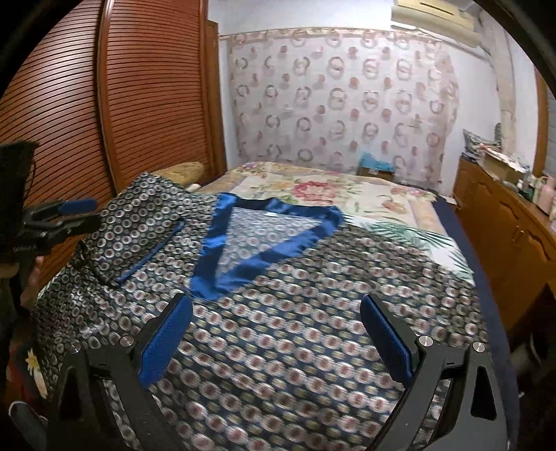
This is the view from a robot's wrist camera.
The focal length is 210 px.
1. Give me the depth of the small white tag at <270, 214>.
15.5 inches.
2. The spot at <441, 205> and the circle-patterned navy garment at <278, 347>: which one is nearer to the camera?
The circle-patterned navy garment at <278, 347>.
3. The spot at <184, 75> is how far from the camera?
35.5 inches.
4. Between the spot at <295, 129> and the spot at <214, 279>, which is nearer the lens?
The spot at <214, 279>.
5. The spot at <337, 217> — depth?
14.6 inches.
